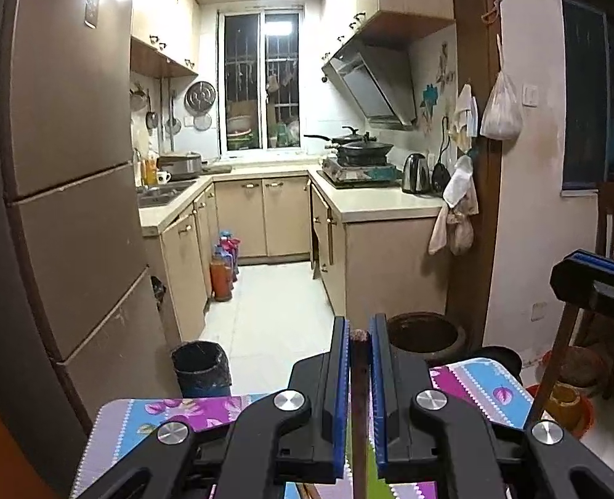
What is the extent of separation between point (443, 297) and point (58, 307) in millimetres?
1666

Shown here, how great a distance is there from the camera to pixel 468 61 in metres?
1.325

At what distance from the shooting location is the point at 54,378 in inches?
27.12

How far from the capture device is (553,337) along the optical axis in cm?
164.7

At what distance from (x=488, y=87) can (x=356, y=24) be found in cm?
83.7

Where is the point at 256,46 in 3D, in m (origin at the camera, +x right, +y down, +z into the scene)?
(-0.514, -1.847, 3.125)

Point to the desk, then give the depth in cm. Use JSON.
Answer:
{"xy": [476, 392], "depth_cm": 59.9}

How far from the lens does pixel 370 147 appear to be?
2.116 m

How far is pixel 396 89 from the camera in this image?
2.026 meters

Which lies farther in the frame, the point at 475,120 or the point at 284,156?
the point at 284,156

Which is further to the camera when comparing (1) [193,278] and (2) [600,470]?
(1) [193,278]

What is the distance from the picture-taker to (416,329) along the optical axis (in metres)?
1.706

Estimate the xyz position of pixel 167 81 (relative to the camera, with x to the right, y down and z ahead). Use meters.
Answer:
(-1.281, -1.457, 2.982)

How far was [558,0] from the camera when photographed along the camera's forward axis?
109.6cm

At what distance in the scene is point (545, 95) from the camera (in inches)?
48.32

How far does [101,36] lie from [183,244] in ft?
4.185

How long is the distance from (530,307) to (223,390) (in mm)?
1440

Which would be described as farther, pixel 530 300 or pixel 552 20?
pixel 530 300
